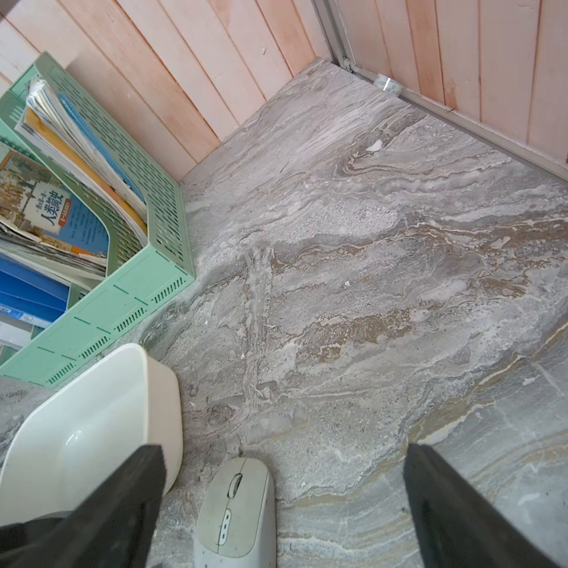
Please report the left/right offset of the mouse from the gripper.
A: 4 cm to the left
B: 4 cm to the right
A: 4 cm to the left
What's the range from the camera to the mouse?
A: 18 cm
B: 26 cm
B: 26 cm
